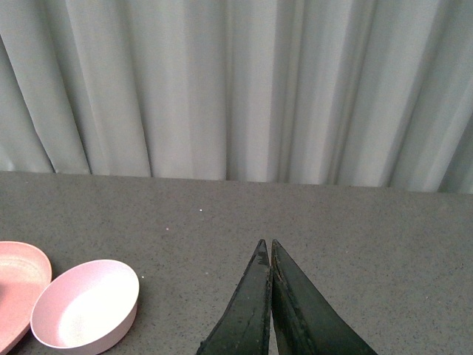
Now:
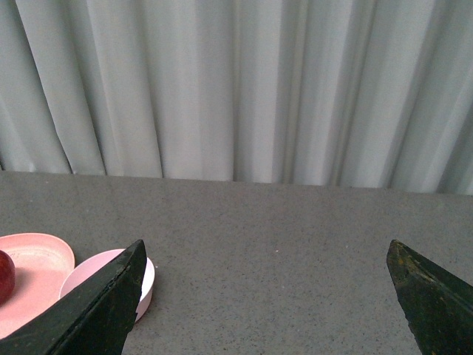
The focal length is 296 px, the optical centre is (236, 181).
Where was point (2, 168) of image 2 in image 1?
out of view
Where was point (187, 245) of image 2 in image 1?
[176, 251]
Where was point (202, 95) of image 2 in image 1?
[191, 88]
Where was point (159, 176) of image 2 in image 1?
[147, 175]
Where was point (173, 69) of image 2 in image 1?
[160, 61]
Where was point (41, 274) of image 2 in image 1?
[14, 288]
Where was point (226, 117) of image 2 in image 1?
[218, 113]
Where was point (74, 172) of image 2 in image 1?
[56, 171]
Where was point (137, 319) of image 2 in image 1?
[119, 339]
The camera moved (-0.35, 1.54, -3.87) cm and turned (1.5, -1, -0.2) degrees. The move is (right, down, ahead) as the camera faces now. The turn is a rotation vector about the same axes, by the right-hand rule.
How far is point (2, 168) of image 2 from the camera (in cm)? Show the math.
Same point in image 1: out of view, so can't triangulate
Estimated depth ≈ 76.1 cm
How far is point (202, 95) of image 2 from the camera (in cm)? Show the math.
Same point in image 1: (191, 88)
Lens distortion: small
Corrected for the turn = (191, 88) rotated by (-1.5, 1, 0.2) degrees = (197, 97)
Disparity in x = 197 - 202 = -5 px, too small to triangulate
Estimated depth ≈ 60.9 cm
